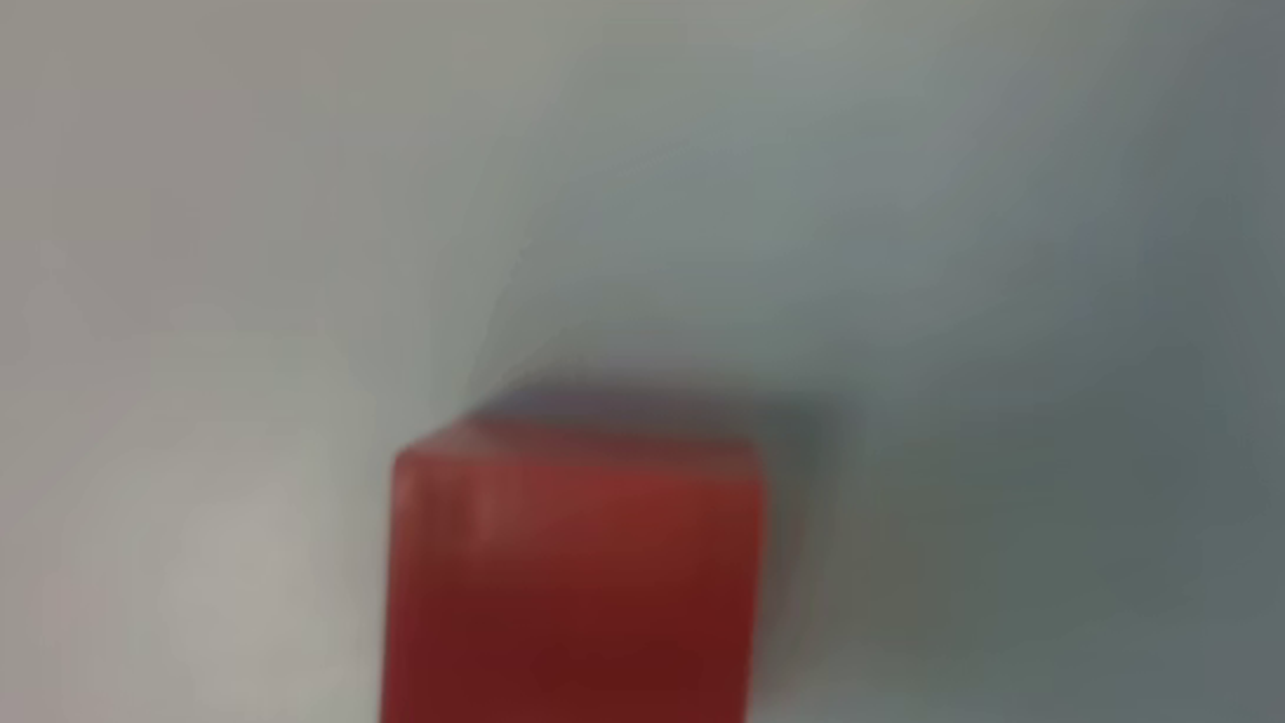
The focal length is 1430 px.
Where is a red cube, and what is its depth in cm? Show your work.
Pixel: (573, 573)
Edges: (388, 614), (752, 640)
Span in pixels = √((752 - 388)² + (640 - 614)²) = 365 px
True span ≈ 3.9 cm
Depth = focal length × true span / span in pixels = 1430 × 3.9 / 365 = 15.3 cm
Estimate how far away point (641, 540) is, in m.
0.16
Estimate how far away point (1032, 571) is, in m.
0.21
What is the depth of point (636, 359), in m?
0.20
